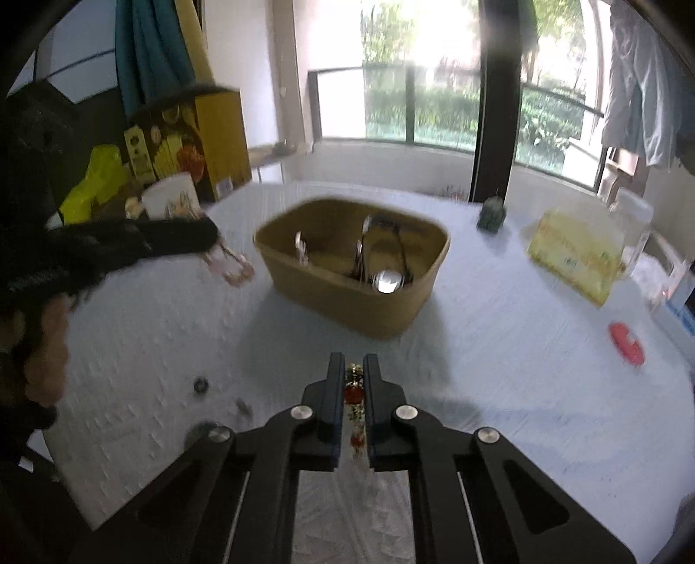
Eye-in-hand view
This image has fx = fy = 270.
line length the spot at 326,510 to the spot at 352,173 (centimetres)	209.8
larger camera distance the spot at 352,173 or the spot at 210,455	spot at 352,173
the spot at 272,227 z-depth (centimetres)	25.2
nearest to cam (the spot at 278,244|the spot at 300,295)	spot at 300,295
the spot at 326,510 camera distance (centimetres)	11.3
dist the spot at 177,265 to the spot at 210,455 (centimetres)	32.7
the spot at 177,265 range from camera (centimetres)	30.2
